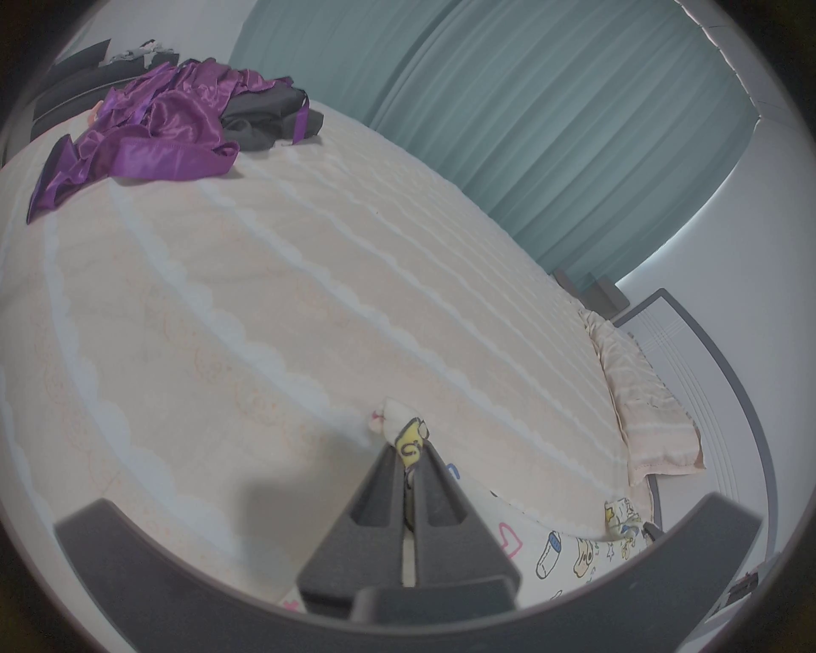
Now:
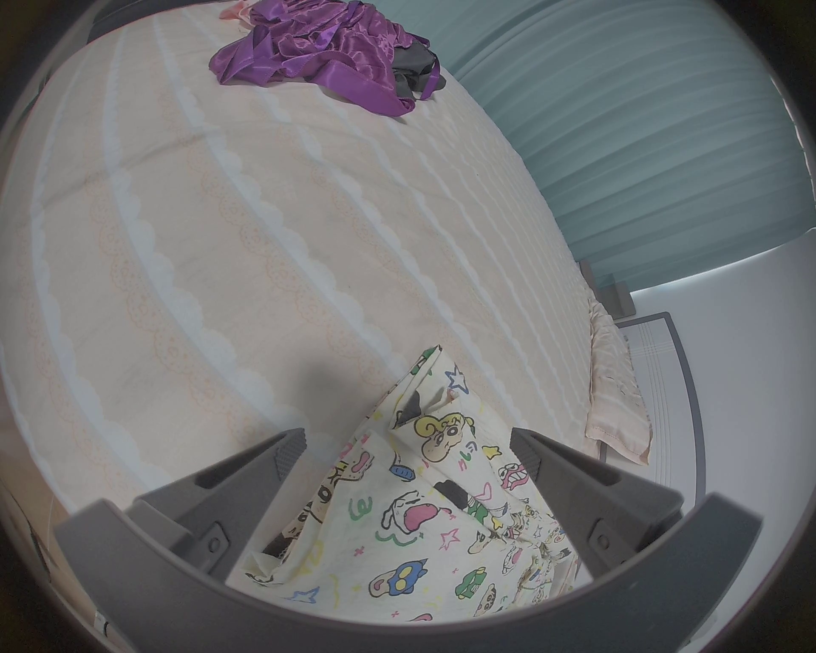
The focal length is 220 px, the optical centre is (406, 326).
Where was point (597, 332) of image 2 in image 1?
[602, 348]
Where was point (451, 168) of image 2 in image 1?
[317, 215]
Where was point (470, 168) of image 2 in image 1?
[363, 207]
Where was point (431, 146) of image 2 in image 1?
[279, 194]
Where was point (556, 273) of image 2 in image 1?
[535, 303]
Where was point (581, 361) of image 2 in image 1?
[599, 399]
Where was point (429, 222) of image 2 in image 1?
[215, 343]
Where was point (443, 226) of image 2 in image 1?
[255, 337]
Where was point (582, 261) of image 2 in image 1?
[555, 272]
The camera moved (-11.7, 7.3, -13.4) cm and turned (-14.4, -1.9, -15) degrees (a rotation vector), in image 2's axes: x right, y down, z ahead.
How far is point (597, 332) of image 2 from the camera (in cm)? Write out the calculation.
Match in image 1: (602, 348)
Lens distortion: too large to triangulate
Depth by eye ≈ 71.6 cm
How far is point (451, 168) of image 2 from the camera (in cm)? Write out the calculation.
Match in image 1: (317, 215)
Lens distortion: too large to triangulate
Depth by eye ≈ 29.9 cm
